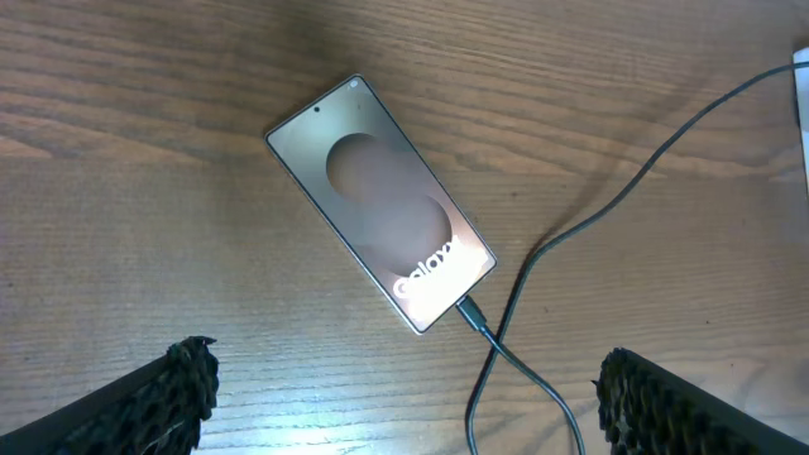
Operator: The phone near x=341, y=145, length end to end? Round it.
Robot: 16 centimetres end to end.
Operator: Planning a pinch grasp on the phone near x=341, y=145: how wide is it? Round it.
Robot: roughly 8 centimetres
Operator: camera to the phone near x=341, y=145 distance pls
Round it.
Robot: Roughly 26 centimetres.
